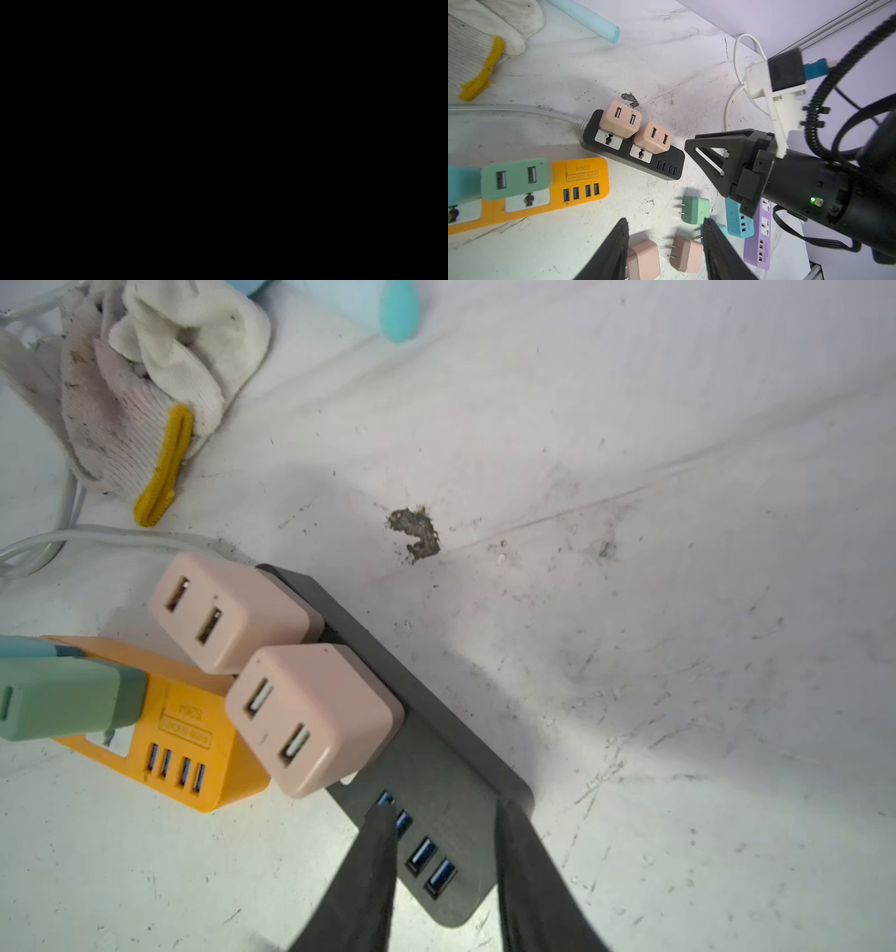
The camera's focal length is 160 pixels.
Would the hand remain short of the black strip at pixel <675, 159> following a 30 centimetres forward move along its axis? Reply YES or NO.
NO
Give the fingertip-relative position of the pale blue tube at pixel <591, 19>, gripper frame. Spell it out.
Twelve centimetres to the left, thirteen centimetres up and twenty-three centimetres forward
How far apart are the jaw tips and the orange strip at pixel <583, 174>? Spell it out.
Fourteen centimetres
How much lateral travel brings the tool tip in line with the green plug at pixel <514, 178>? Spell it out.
Twelve centimetres to the left
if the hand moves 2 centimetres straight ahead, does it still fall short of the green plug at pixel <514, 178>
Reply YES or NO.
YES
